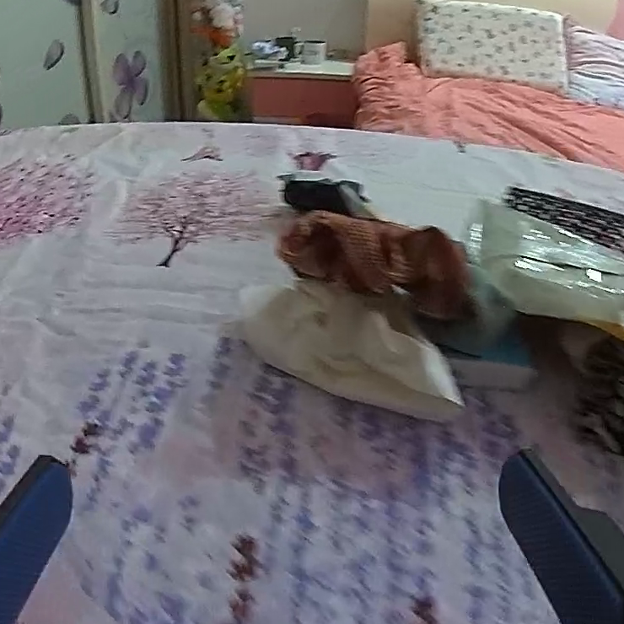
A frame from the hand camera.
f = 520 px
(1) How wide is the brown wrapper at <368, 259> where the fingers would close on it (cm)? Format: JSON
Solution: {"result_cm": 3.2}
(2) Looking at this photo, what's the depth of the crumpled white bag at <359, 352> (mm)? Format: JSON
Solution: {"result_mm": 225}
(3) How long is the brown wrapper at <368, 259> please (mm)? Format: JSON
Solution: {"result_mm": 88}
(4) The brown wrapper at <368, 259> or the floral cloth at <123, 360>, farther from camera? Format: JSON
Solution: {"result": "floral cloth"}
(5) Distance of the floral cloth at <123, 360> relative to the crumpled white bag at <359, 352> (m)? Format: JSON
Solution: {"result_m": 0.120}
